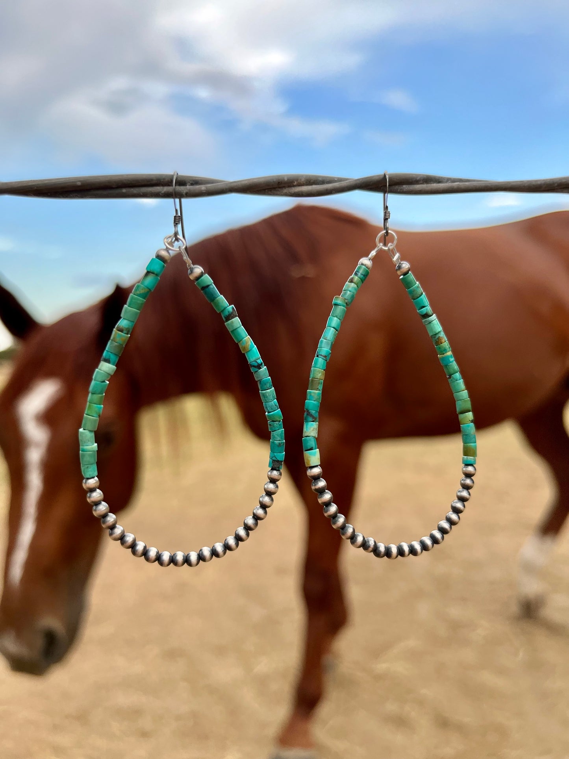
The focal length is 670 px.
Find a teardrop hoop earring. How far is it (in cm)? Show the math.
Position in the image: (109, 371)
Opposite edges: (173, 183), (179, 565)
Span in the image = √((179 − 173)² + (565 − 183)²) = 382 px
True span ≈ 8.1 cm
Depth = focal length × true span ÷ span in the image = 670 × 8.1 ÷ 382 = 14.2 cm
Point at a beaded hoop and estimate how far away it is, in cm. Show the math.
Position in the image: (455, 386)
Opposite edges: (388, 216), (397, 556)
Span in the image = √((397 − 388)² + (556 − 216)²) = 340 px
True span ≈ 7.6 cm
Depth = focal length × true span ÷ span in the image = 670 × 7.6 ÷ 340 = 15.0 cm
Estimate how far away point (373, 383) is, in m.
0.204
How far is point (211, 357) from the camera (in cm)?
19.3
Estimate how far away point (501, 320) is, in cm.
22.2
